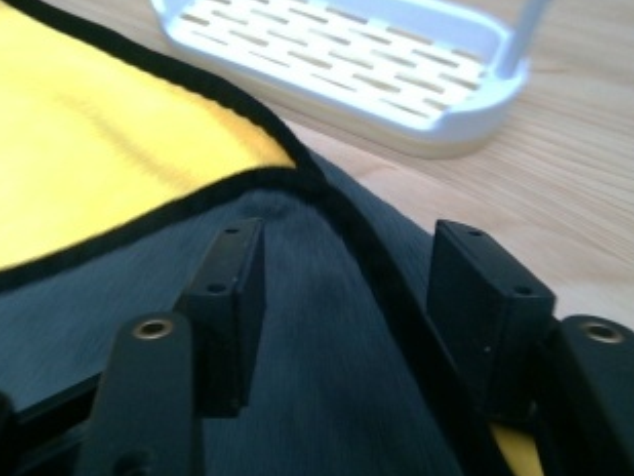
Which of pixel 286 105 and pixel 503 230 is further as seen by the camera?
pixel 286 105

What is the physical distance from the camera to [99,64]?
210 millimetres

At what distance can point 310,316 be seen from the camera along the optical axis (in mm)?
125

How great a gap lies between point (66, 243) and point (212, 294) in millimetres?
108

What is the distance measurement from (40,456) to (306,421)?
56 millimetres

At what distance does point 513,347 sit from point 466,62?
0.500 feet

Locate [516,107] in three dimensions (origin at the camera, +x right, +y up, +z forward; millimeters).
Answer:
(87, 57, 196)

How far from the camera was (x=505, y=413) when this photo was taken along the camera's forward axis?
7.9cm

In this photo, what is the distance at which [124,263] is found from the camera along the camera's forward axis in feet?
0.481

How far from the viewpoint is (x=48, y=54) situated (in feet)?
0.703

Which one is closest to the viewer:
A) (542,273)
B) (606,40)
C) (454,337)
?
(454,337)

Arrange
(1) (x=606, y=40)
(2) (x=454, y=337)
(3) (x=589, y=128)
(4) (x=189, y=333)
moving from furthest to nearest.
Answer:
(1) (x=606, y=40)
(3) (x=589, y=128)
(2) (x=454, y=337)
(4) (x=189, y=333)

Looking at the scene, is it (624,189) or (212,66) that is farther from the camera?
(212,66)

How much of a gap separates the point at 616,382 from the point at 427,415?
0.159 feet

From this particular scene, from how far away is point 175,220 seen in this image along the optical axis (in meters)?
0.162

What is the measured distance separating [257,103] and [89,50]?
0.318 ft

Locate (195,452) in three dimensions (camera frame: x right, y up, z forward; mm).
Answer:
(-14, -25, 51)

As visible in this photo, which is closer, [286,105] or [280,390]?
[280,390]

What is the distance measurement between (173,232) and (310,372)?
0.077m

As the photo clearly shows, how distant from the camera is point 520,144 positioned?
18.5cm

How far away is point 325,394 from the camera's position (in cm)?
10.7

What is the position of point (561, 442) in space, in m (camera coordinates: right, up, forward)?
(0.035, -0.030, 0.064)

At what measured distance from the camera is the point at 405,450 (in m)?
0.097
